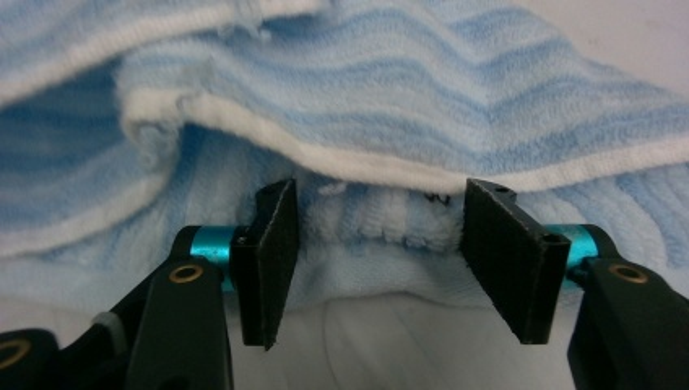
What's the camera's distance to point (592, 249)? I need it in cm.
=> 7 cm
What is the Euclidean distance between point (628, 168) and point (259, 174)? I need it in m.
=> 0.10 m
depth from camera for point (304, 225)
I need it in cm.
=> 10 cm
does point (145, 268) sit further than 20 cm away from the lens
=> no
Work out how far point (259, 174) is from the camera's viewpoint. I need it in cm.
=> 10 cm
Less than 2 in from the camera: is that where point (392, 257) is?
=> no
